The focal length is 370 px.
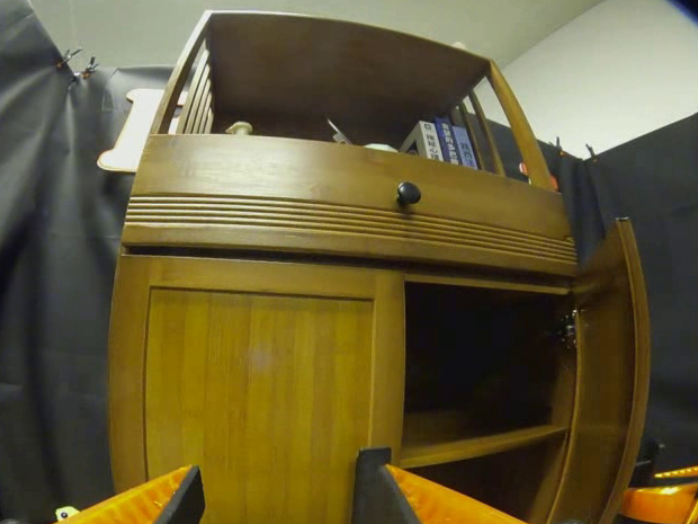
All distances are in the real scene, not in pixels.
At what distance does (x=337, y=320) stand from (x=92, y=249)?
59.8 centimetres

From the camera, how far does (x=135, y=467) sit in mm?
208

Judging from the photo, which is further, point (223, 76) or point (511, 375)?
point (223, 76)

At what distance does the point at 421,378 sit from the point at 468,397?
0.11 m

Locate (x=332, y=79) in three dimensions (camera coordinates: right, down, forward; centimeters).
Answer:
(-1.7, -43.3, 66.4)

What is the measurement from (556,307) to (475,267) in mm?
184

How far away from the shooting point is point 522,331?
50.5 cm

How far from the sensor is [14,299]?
46.0cm

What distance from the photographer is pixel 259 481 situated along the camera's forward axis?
241 mm

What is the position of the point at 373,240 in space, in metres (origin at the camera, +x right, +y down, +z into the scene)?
(0.023, -0.023, 0.337)

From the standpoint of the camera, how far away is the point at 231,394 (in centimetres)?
25.9

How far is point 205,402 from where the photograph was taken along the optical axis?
0.25 metres

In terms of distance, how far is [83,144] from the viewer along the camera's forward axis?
65.1 centimetres

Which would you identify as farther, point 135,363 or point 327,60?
point 327,60

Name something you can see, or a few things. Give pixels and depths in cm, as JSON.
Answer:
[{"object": "cabinet", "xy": [261, 369], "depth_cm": 27.4}]

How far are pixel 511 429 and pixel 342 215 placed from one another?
1.265ft

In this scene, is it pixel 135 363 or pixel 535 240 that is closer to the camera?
pixel 135 363

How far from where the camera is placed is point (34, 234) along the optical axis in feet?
1.74
